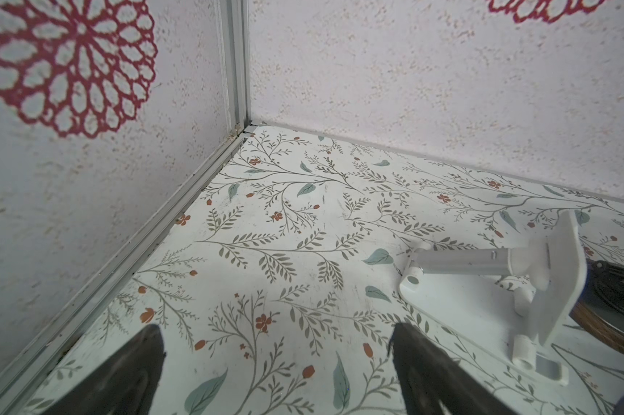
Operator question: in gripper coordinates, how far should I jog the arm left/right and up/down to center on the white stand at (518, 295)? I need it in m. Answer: right 0.20, down 0.07
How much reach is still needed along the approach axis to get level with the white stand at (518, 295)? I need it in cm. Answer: 9
